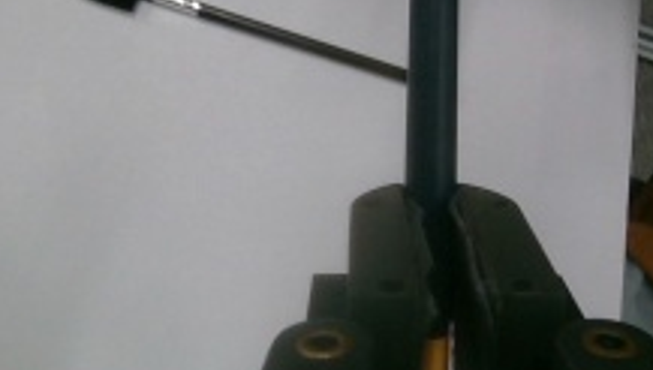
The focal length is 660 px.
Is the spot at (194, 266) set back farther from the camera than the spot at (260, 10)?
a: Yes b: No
b
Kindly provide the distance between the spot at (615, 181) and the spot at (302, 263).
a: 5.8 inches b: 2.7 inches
a
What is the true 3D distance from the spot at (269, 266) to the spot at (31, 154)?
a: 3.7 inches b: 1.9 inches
a
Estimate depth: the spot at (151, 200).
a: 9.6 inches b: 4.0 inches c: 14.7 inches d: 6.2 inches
a
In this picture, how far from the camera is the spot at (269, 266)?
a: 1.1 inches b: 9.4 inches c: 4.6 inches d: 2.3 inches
b
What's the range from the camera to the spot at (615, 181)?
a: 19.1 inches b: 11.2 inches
b
